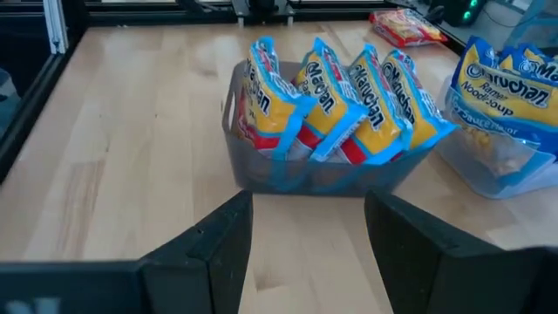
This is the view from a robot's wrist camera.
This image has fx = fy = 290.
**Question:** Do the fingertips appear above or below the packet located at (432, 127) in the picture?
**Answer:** below

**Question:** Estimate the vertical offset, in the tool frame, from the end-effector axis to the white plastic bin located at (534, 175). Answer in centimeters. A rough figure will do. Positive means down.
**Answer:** 6

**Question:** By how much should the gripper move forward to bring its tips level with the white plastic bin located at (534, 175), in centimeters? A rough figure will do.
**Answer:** 16

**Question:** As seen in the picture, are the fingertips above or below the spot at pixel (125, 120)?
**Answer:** below

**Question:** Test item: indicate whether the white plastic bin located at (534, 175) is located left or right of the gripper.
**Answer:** right

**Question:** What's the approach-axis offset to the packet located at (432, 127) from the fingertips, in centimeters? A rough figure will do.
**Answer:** 13

